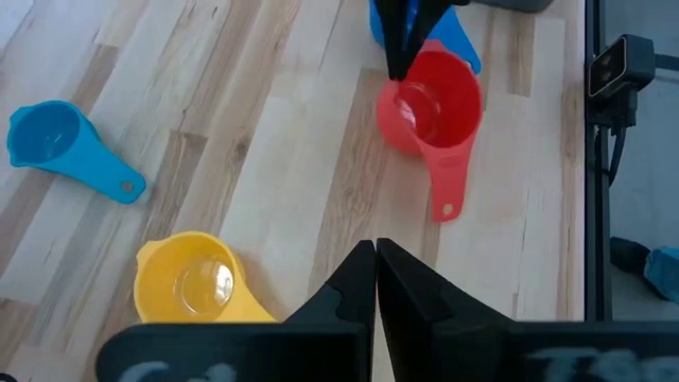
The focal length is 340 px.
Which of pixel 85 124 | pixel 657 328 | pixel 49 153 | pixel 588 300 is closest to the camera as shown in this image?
pixel 657 328

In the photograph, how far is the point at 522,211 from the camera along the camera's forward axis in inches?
12.29

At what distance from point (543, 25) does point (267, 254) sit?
38.5cm

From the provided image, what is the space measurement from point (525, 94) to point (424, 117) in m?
0.128

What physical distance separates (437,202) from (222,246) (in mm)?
177

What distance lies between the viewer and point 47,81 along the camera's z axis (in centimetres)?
36.7

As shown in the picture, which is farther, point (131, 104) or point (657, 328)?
point (131, 104)

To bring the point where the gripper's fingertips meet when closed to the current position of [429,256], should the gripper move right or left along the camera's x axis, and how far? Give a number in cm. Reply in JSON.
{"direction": "right", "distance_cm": 6.5}

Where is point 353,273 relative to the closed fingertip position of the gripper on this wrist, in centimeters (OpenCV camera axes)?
(-0.8, -0.1, -3.1)

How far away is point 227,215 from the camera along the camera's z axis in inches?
12.48

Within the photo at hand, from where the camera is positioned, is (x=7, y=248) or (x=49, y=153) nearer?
(x=7, y=248)

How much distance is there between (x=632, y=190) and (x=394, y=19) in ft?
4.394

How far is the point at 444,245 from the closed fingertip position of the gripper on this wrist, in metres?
0.211

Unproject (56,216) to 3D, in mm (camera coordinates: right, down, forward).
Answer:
(-268, 21, 318)

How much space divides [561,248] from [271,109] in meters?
0.303

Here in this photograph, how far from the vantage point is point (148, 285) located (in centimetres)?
25.6

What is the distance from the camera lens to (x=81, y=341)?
0.931 ft

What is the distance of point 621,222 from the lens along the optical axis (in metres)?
1.126

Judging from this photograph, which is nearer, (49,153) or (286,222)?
(286,222)

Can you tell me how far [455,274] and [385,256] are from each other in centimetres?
22.9

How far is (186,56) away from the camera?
37.4 cm

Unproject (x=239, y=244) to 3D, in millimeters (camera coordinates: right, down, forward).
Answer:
(-93, 44, 308)

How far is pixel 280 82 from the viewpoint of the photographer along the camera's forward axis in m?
0.362

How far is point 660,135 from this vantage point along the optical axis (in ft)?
4.028

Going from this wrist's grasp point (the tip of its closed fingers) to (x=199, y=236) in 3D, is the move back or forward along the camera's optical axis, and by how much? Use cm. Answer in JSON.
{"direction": "forward", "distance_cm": 15.7}

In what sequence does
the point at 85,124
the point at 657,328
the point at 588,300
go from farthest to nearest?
the point at 85,124 → the point at 588,300 → the point at 657,328

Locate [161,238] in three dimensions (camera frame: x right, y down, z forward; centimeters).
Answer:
(-16.5, 3.9, 31.1)
